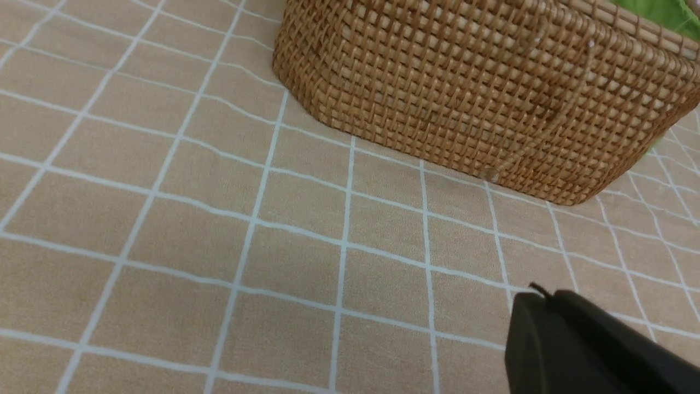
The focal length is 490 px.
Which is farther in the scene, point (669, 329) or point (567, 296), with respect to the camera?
point (669, 329)

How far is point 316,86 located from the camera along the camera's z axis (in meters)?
0.294

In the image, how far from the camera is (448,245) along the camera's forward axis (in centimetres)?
28.1

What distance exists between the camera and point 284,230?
0.799 feet

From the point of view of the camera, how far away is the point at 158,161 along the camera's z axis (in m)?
0.243

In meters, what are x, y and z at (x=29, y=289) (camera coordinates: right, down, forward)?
(-0.118, 0.032, 0.181)

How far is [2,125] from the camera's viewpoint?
0.224 m

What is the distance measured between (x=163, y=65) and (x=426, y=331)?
214 millimetres

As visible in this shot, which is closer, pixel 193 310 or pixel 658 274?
pixel 193 310

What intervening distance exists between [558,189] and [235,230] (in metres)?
0.213

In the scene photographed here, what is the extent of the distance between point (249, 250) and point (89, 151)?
0.089 metres

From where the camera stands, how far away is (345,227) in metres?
0.260

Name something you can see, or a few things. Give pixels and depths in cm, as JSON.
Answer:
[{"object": "basket wall", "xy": [465, 93], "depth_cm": 28.0}]

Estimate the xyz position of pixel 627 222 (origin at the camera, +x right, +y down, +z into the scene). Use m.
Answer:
(0.204, 0.014, 0.369)

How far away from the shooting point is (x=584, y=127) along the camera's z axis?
0.945 feet

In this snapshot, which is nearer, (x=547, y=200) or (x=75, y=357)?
(x=75, y=357)

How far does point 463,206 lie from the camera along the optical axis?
309 mm

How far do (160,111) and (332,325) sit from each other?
14.9cm
